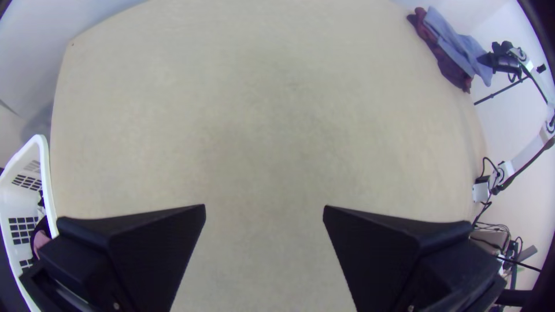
From where this photo was taken, how far away is pixel [213, 296]? Report lengths in centimeters. Round it. Spell it out.
Answer: twenty centimetres
For this photo, is pixel [150, 298] or pixel [208, 97] closer to the camera?
Answer: pixel [150, 298]
Please tell me the depth of pixel [300, 196] as seen from the camera. Report lengths in centimeters. Round it. Spell it out.
Answer: twenty-four centimetres
Is the separation between pixel [188, 59] and the camera under 10 centimetres?
Answer: no
Say which is nearer to the lens: pixel [162, 99] or pixel [418, 152].
Answer: pixel [162, 99]
Any idea how far pixel [300, 196] is from pixel [188, 59]? Report lengths in centimeters. Round it. Spell it out.
Answer: twenty-five centimetres
